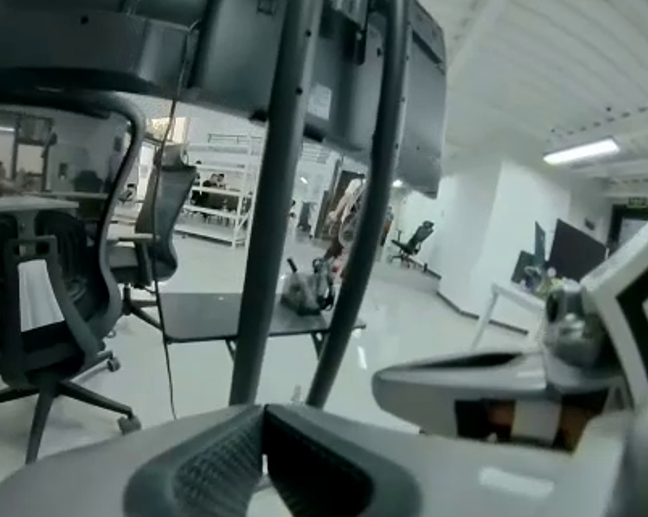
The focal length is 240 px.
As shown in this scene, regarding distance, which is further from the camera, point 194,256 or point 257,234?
point 194,256

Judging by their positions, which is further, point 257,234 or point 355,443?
point 257,234

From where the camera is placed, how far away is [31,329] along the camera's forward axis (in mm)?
261

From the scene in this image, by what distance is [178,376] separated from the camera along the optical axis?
0.912m

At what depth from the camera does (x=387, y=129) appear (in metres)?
0.415

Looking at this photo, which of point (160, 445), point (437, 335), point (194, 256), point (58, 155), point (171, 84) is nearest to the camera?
point (160, 445)

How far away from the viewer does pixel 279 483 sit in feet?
0.261

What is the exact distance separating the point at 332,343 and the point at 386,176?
0.328 metres

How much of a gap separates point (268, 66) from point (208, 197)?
4608mm

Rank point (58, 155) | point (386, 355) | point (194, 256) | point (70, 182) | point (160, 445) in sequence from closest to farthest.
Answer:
point (160, 445)
point (58, 155)
point (70, 182)
point (386, 355)
point (194, 256)

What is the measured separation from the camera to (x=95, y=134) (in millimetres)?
352

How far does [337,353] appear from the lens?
0.480 meters

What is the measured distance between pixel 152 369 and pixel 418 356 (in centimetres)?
182.3

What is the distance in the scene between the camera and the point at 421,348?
198.4 cm

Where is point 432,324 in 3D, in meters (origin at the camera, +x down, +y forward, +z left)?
(0.712, 2.700, -1.245)

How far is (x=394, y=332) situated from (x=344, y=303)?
190.2 cm

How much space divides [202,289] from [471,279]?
144.23 inches

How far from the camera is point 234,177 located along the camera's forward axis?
4.344 metres

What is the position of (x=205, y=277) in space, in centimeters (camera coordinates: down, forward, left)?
(19.0, 232.5, 122.7)

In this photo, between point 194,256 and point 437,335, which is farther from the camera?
point 194,256

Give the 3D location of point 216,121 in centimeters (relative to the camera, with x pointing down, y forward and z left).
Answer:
(-276.8, 418.3, 194.8)

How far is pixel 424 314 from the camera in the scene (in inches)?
116.90

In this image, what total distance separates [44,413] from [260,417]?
0.962m
